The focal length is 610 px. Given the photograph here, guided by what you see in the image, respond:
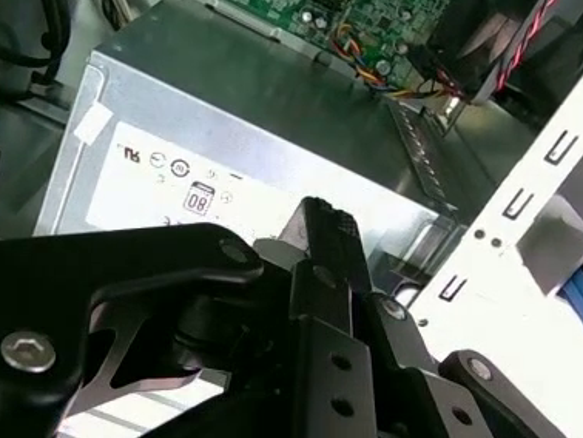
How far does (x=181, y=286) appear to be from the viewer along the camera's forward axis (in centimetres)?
10.2

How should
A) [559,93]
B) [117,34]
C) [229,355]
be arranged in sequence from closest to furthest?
[229,355], [559,93], [117,34]

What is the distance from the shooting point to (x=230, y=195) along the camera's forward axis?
0.722ft

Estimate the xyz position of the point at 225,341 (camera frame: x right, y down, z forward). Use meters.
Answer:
(-0.012, 0.023, 0.112)

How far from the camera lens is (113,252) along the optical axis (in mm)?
98

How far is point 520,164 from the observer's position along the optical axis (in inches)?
7.79

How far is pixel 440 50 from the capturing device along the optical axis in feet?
0.88

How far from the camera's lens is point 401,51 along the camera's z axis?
333 mm

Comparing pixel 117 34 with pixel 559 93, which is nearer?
pixel 559 93

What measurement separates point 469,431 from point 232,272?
0.164 feet

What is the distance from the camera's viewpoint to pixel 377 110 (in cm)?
31.9

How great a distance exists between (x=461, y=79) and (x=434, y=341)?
0.315ft

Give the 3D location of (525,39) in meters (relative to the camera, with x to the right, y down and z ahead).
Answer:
(0.069, -0.053, 0.187)

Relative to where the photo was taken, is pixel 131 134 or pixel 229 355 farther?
pixel 131 134

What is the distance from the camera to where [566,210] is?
1.278 feet

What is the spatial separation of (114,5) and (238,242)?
239 mm

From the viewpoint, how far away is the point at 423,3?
32.4 centimetres

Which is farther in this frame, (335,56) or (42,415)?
(335,56)

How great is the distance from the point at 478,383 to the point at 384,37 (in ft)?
0.83

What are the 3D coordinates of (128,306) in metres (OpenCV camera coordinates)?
(-0.026, 0.014, 0.095)

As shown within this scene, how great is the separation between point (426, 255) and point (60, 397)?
6.94 inches

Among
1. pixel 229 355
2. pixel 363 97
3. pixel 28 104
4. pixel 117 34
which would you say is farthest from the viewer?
pixel 28 104
